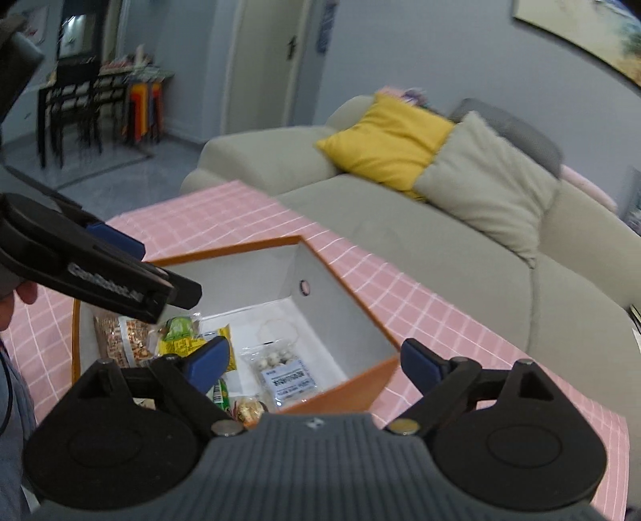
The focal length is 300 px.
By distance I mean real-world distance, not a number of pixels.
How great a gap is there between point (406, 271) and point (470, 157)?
0.517 m

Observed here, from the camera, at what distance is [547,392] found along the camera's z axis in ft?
0.202

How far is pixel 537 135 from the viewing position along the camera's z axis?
845 millimetres

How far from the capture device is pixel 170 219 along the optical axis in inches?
22.31

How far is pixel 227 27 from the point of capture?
1.596 m

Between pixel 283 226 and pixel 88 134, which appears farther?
pixel 88 134

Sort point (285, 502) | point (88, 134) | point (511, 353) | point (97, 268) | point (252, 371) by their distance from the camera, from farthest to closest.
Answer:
point (88, 134) → point (511, 353) → point (252, 371) → point (97, 268) → point (285, 502)

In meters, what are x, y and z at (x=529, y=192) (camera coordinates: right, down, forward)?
(0.691, -0.252, 0.770)

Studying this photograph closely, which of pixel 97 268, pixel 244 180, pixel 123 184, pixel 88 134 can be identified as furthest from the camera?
pixel 88 134

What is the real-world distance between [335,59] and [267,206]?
1143 millimetres

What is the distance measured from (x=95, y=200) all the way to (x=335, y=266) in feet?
5.215

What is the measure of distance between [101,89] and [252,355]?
3.108 m

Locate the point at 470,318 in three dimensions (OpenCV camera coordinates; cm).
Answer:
(28.2, 8.8, 49.4)

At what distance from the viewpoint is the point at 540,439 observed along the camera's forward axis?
0.140 ft

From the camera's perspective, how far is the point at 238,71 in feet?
6.422

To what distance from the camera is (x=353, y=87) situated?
130.4 cm

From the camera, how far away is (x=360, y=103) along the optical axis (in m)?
1.140

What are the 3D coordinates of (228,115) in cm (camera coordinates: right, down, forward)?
(-72.3, -127.3, 214.8)

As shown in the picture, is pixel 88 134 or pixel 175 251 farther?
pixel 88 134

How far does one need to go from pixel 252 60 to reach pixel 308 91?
648 millimetres

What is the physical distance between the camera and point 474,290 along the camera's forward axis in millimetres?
569

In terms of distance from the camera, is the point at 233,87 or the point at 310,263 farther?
the point at 233,87

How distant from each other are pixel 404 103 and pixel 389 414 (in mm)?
1077
